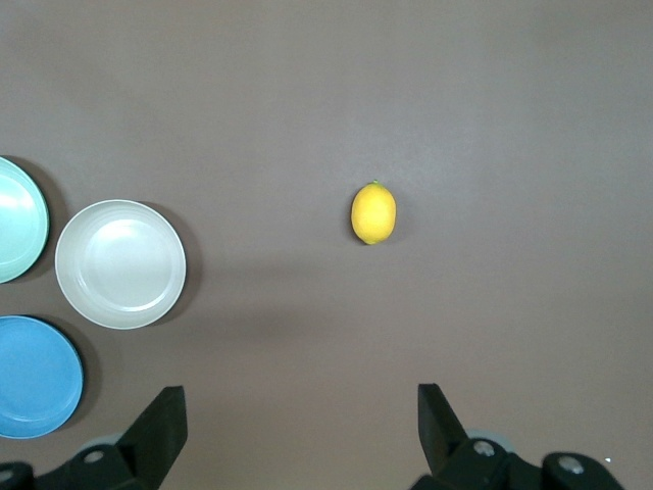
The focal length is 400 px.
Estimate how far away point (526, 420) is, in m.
0.644
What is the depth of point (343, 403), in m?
0.642
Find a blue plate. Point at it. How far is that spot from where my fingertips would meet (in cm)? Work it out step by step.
Where the fingertips would meet: at (302, 390), depth ≈ 16.4 cm
Blue plate: at (42, 378), depth ≈ 63.0 cm
Ahead = object depth - fingertip depth = 63.0 - 16.4 = 46.6 cm
Right of the fingertips ≈ -45.1 cm
Down from the fingertips ≈ 15.2 cm
Straight-line distance = √(ahead² + right² + down²) = √(46.6² + (-45.1)² + 15.2²) = 66.6 cm
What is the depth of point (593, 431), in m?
0.646
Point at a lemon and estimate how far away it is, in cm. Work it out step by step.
Location: (372, 208)
Edge pixels: (373, 181), (373, 243)
Span in the image = 243 - 181 = 62 px
Physical span ≈ 9.0 cm
Depth = focal length · physical span / span in the image = 400 · 9.0 / 62 = 58.1 cm
